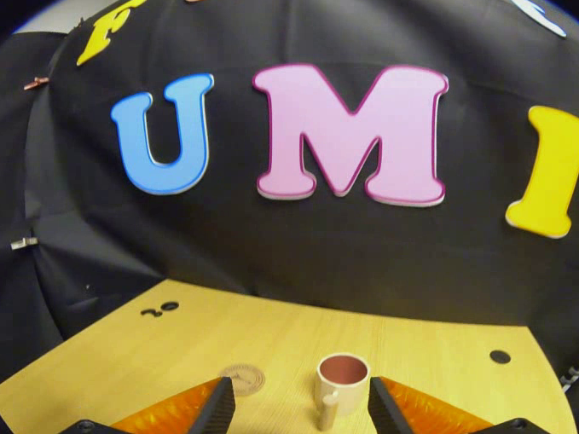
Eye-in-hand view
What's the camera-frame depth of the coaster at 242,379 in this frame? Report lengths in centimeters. I'd estimate 40.8 cm.
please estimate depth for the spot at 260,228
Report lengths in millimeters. About 618 mm.
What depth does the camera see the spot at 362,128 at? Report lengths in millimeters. Approximately 476 mm.
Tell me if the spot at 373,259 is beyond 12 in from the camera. Yes.
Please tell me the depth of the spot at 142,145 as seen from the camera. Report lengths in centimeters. Approximately 59.0 cm.
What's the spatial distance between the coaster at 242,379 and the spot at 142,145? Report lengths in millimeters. The distance is about 632 mm.
